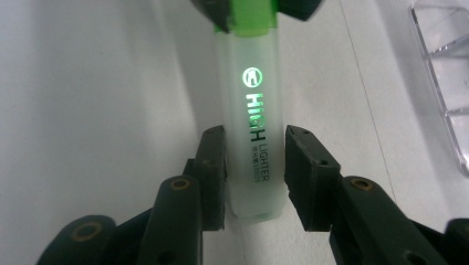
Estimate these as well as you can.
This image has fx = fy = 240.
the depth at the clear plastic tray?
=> I'd say 178 millimetres.
